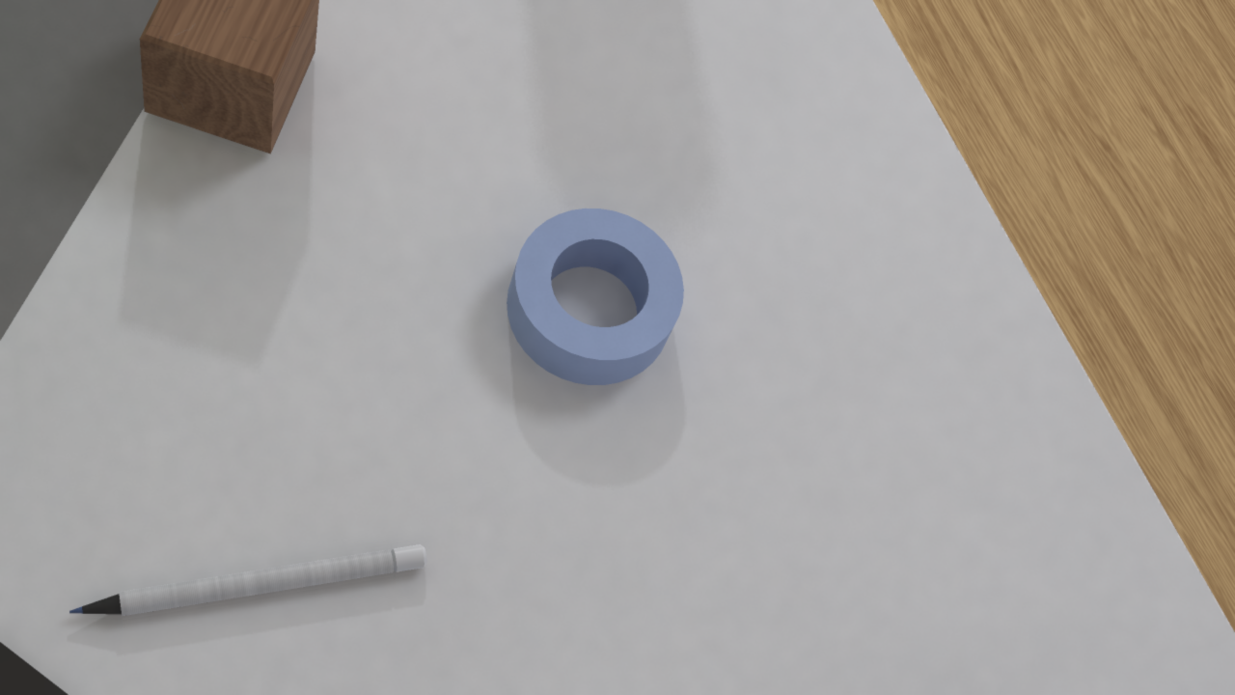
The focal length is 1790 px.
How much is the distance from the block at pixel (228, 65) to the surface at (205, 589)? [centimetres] That's roughly 16.1 cm.
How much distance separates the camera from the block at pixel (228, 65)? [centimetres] About 55.5 cm.
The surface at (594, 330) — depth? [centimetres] Approximately 56.7 cm.
